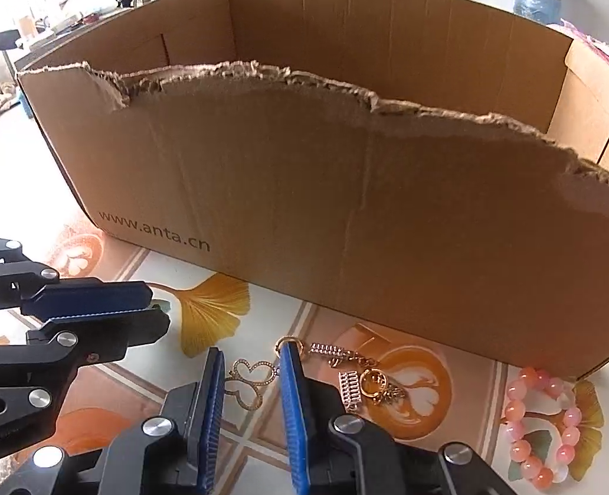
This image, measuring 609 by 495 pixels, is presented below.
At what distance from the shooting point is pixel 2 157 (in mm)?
1169

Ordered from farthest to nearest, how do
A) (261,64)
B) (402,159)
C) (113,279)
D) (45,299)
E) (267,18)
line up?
(261,64), (267,18), (113,279), (45,299), (402,159)

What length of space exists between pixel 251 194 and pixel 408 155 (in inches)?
2.32

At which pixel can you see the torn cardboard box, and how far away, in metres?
[372, 210], 0.115 metres

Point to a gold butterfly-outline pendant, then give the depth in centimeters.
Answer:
[252, 380], 14.6 centimeters

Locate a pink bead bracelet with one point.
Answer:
(543, 432)

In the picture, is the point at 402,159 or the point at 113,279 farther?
the point at 113,279

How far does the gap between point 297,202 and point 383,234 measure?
0.031m

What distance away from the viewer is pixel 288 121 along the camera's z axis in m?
0.099

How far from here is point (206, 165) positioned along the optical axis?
0.124 m

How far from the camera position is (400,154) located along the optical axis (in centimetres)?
9.5

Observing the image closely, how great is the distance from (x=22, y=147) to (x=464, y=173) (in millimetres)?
1737

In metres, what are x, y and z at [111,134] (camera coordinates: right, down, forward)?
(-0.076, -0.047, 0.127)

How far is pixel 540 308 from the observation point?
0.116 metres

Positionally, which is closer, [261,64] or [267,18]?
[267,18]

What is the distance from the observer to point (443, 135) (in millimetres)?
85

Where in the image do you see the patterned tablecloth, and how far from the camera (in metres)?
(254,494), 0.114 metres

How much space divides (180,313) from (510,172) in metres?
0.151

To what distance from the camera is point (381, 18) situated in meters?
0.245

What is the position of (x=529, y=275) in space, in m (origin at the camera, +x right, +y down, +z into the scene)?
(0.078, 0.008, 0.107)

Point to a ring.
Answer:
[367, 377]

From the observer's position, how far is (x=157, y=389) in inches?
5.53
